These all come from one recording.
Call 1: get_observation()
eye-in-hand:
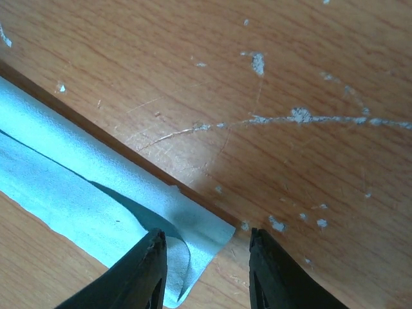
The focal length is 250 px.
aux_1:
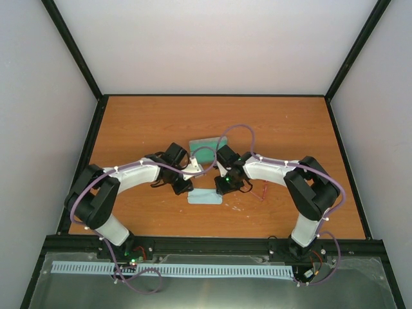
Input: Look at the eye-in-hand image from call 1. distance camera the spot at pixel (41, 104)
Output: 10.4 cm
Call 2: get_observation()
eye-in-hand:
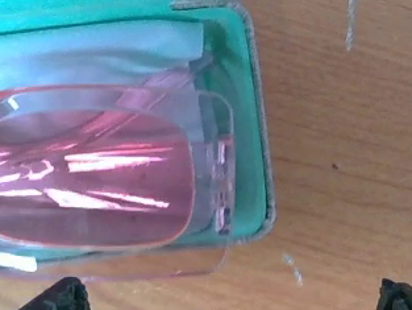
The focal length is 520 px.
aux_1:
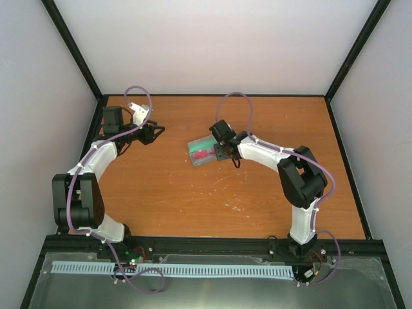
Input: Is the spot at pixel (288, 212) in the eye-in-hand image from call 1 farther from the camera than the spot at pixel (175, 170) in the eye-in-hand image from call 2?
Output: Nope
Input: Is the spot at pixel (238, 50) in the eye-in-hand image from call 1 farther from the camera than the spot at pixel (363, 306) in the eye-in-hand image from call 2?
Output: Nope
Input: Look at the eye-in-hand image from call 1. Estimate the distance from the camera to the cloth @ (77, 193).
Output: 11.0 cm
